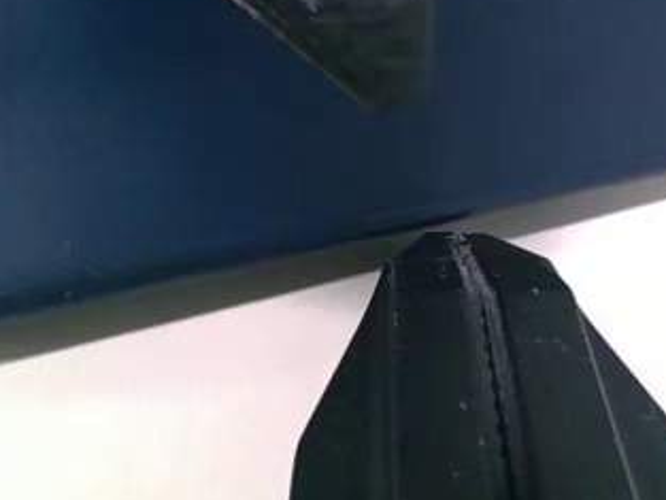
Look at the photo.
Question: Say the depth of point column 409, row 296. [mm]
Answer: 77 millimetres

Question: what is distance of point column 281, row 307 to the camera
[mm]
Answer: 102 millimetres

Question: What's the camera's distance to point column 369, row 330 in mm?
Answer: 75 millimetres

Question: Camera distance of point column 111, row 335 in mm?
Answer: 96 millimetres

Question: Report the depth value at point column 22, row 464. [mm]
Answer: 95 millimetres

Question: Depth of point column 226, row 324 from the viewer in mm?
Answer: 100 millimetres

